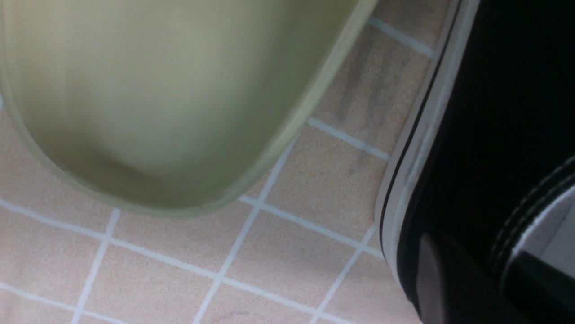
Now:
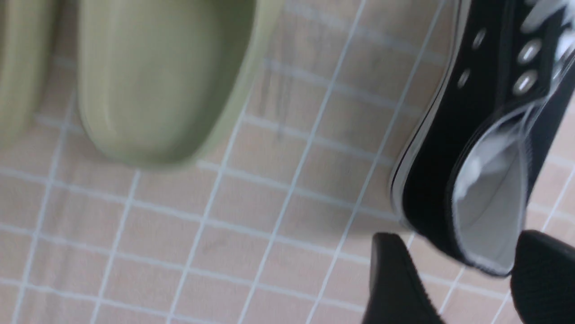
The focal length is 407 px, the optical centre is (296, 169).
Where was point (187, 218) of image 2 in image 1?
[196, 271]
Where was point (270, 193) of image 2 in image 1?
[330, 247]
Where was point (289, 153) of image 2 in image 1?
[371, 190]
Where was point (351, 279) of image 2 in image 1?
out of view
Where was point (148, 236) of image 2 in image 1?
[132, 291]
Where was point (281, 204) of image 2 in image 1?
[345, 265]
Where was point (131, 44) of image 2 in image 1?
out of view
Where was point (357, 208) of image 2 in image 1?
hidden
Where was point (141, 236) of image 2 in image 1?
[122, 291]
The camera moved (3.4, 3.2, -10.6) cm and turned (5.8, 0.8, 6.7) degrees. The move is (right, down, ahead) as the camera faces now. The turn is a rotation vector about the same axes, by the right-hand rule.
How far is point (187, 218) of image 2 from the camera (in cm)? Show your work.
Match in image 1: (196, 271)
Lens distortion: small
With the camera's turn undone = (196, 271) rotated by (-5.8, -0.8, -6.7) degrees = (202, 328)
Parallax in y = 328 - 218 = 110 px
Pixels from centre = 328 - 169 = 159 px
Depth = (focal length * move down - pixels from centre * move ahead) / parallax = (407 * 3.2 - 159 * (-10.6)) / 110 = (1302.4 - (-1685.4)) / 110 = 2987.8 / 110 = 27.2 cm
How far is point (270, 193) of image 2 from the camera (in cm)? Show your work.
Match in image 1: (330, 247)
Lens distortion: small
With the camera's turn undone = (330, 247) rotated by (-5.8, -0.8, -6.7) degrees = (337, 286)
Parallax in y = 286 - 193 = 93 px
Pixels from centre = 286 - 169 = 117 px
Depth = (focal length * move down - pixels from centre * move ahead) / parallax = (407 * 3.2 - 117 * (-10.6)) / 93 = (1302.4 - (-1240.2)) / 93 = 2542.6 / 93 = 27.3 cm
